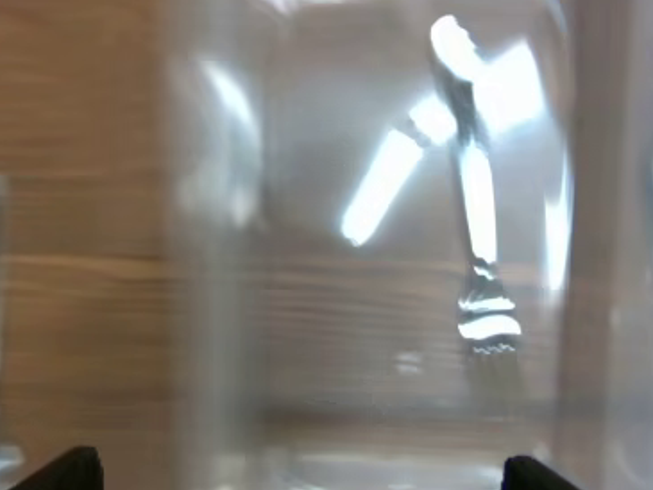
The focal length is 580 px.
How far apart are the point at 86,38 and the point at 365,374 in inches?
9.04

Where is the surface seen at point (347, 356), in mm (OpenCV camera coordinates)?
(11, 60, 312)

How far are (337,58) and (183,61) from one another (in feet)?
0.260

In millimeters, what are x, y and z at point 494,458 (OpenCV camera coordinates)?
(92, 117, 317)

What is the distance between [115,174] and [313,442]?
0.180 meters

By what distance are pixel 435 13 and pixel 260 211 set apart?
0.134 metres

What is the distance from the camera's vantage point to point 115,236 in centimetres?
30.7

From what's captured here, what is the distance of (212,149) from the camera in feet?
0.998

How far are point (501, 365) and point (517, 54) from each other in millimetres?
162

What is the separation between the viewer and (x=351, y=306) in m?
0.310

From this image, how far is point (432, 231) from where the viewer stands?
30.8 centimetres

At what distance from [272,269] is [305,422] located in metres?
0.087

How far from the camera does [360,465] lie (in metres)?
0.317

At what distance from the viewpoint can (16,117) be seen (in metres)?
0.302

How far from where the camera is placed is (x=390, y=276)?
0.310 meters

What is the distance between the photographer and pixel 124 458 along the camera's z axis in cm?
31.5

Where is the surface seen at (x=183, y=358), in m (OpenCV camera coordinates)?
(-0.078, 0.062, 0.311)

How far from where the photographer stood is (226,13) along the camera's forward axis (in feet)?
0.981
